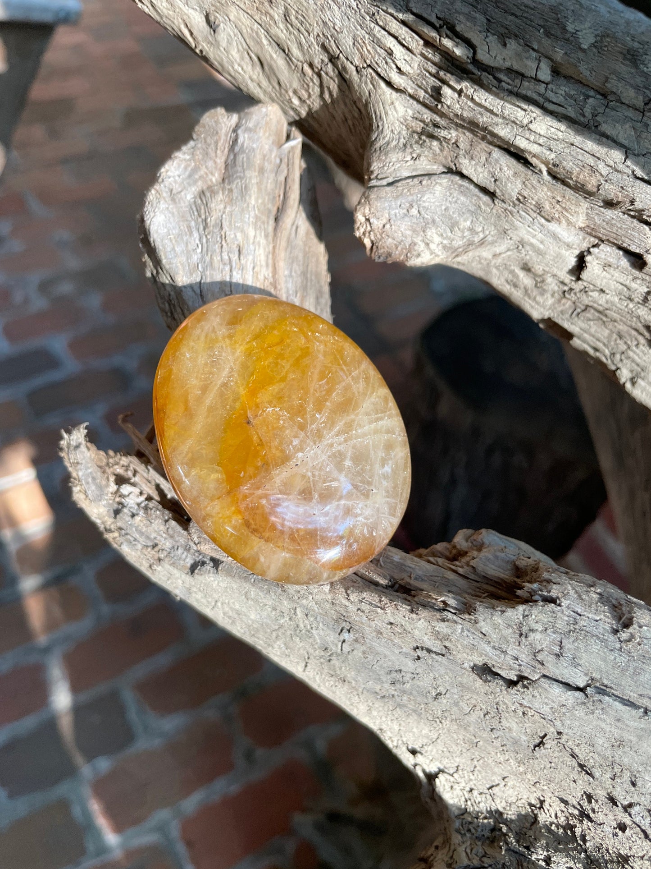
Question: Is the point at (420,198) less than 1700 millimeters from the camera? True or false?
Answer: True.

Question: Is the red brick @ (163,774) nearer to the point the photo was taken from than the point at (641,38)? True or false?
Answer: False.

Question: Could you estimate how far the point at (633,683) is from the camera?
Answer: Roughly 861 millimeters.

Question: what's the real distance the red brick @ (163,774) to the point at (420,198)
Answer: Roughly 782 millimeters.

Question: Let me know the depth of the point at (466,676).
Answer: Roughly 911 millimeters.

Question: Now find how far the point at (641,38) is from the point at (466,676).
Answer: Roughly 637 millimeters.

